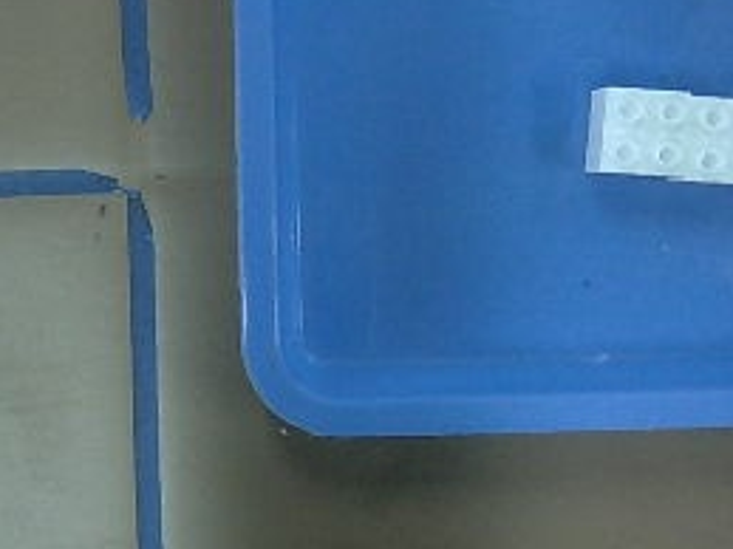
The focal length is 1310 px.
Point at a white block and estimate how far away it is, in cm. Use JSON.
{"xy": [652, 131], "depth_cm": 49.2}
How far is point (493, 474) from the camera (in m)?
0.523
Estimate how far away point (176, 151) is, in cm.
51.1
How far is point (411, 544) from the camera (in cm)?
52.5
